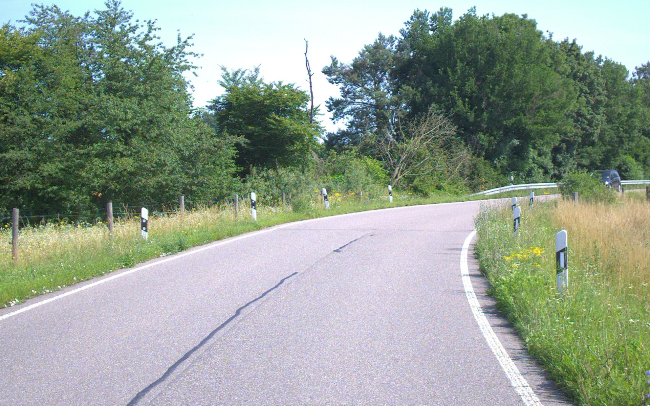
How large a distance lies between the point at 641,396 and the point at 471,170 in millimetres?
68253

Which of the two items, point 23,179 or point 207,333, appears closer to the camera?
point 207,333

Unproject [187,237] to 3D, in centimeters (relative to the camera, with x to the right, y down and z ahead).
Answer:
(-286, 81, 2438)

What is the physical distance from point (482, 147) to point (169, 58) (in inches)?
1155

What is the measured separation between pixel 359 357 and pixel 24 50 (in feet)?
144

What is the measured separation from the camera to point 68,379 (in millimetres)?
9091

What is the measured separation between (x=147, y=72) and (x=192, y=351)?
43.3m

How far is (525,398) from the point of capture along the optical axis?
8.29 m

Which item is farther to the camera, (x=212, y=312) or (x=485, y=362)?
(x=212, y=312)

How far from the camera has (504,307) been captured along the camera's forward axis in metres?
14.0

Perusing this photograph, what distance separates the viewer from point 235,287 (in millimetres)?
16240

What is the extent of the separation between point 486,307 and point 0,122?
38200mm

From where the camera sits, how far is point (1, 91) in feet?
165

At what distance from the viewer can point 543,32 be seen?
78502mm

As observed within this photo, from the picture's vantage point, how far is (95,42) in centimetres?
5732

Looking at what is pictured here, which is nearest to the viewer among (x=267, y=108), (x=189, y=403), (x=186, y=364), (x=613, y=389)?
(x=613, y=389)

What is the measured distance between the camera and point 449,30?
7910cm

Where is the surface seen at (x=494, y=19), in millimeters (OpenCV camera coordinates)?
(11646, -12134, 78789)

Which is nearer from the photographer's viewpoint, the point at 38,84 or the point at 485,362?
the point at 485,362

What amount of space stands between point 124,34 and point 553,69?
33.9 metres

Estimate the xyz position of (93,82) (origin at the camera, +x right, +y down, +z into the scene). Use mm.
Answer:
(-10374, -5215, 52430)

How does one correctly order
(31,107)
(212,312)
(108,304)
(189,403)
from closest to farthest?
(189,403), (212,312), (108,304), (31,107)

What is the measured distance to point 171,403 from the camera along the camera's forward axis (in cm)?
791
